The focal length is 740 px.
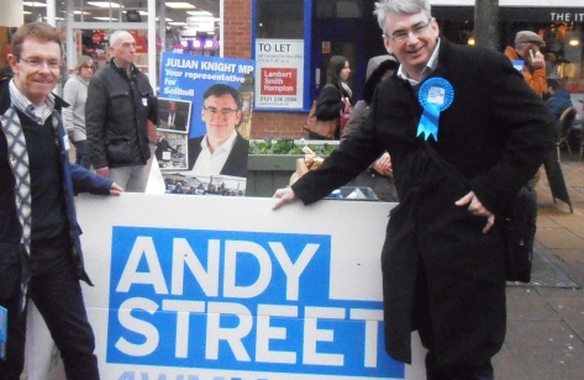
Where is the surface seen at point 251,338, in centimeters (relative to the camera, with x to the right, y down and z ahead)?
(-18, 67, 335)

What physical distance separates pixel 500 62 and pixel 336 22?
1193cm

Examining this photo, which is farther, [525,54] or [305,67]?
[305,67]

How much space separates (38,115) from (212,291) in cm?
108

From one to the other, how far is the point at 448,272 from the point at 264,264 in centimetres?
85

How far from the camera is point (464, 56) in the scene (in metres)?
2.84

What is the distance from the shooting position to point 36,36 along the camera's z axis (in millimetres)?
2947

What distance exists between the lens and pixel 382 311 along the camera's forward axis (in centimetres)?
328

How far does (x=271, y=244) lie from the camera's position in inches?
129

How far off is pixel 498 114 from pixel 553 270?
3859 mm

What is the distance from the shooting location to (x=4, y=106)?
290 cm

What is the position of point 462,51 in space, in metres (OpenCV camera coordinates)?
(0.66, -0.54, 2.86)

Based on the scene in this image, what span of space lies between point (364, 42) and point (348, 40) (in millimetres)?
338

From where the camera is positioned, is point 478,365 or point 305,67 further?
point 305,67

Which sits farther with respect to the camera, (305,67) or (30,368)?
(305,67)

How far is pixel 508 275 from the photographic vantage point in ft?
9.65

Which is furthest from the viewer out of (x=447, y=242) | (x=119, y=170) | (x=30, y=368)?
(x=119, y=170)

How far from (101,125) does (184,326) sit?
271 centimetres

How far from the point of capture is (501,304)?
2.92m

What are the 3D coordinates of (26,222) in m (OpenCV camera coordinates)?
(-1.08, 0.13, 2.98)

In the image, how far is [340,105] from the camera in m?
6.77

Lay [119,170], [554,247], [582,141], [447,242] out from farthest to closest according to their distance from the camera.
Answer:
[582,141]
[554,247]
[119,170]
[447,242]

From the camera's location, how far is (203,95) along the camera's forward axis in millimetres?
4729
